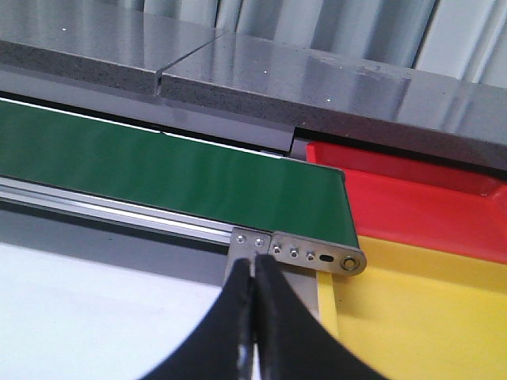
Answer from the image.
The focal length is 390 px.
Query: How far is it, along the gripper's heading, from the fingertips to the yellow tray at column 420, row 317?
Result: Approx. 0.197 meters.
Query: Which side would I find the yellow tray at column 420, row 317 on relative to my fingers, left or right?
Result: Looks like right.
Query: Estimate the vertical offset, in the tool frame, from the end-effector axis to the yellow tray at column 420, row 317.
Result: Shift 0.173 meters down to line up.
